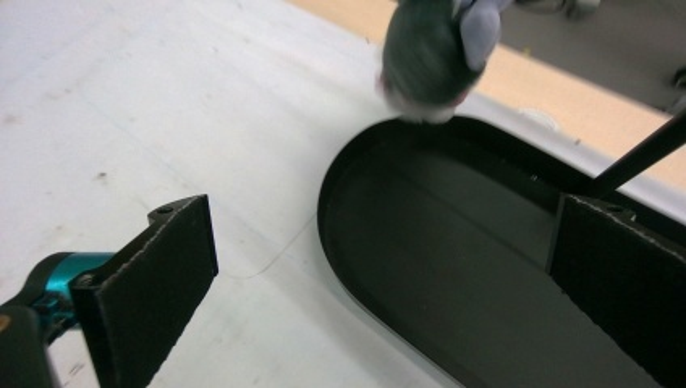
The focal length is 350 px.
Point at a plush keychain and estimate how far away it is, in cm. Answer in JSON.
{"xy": [444, 31], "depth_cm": 15.5}
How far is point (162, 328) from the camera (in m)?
0.069
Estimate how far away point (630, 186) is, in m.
0.254
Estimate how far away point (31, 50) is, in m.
0.365
